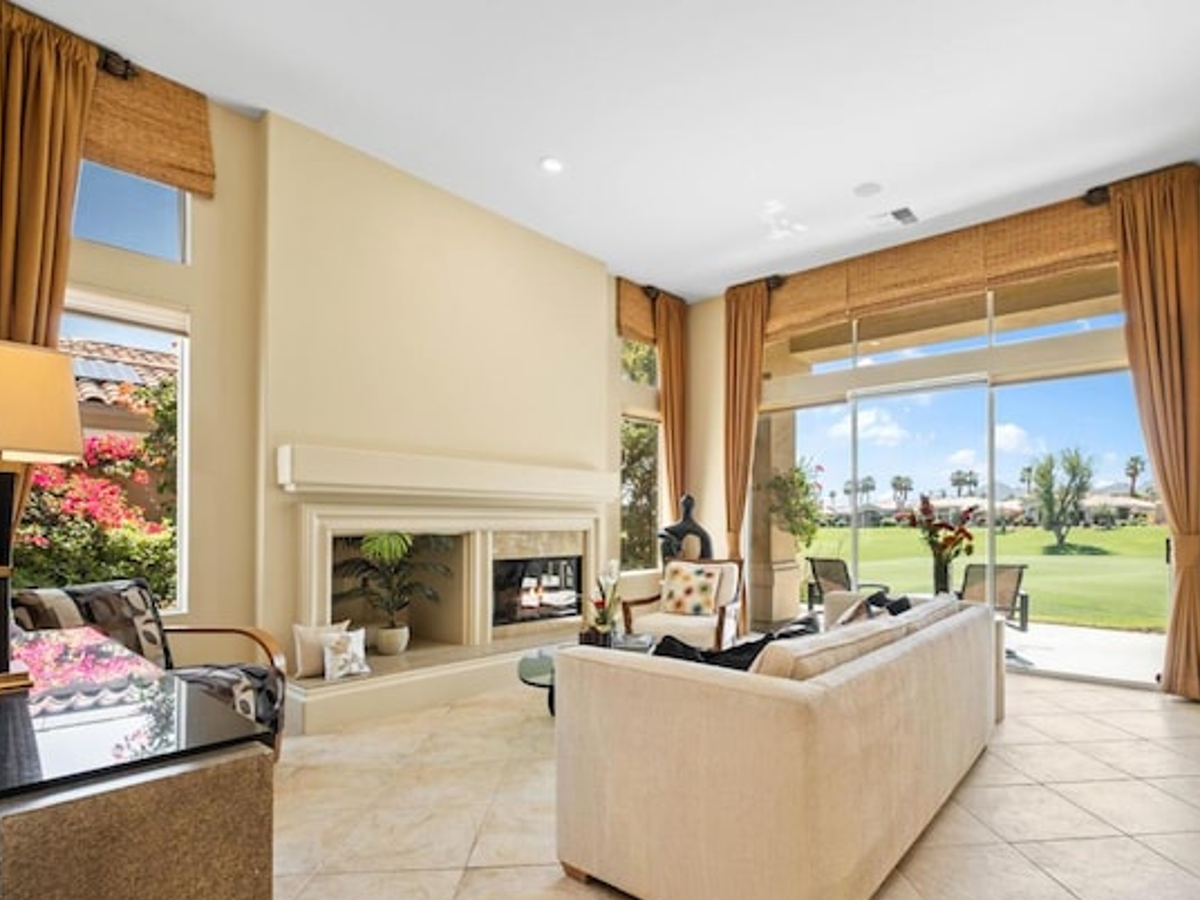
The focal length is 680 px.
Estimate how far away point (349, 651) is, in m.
3.96
